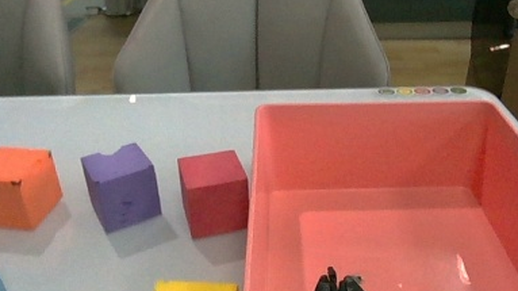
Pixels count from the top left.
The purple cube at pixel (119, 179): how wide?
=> 2.7 in
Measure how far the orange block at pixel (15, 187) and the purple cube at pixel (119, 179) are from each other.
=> 4.0 in
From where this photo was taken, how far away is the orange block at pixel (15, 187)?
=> 20.4 in
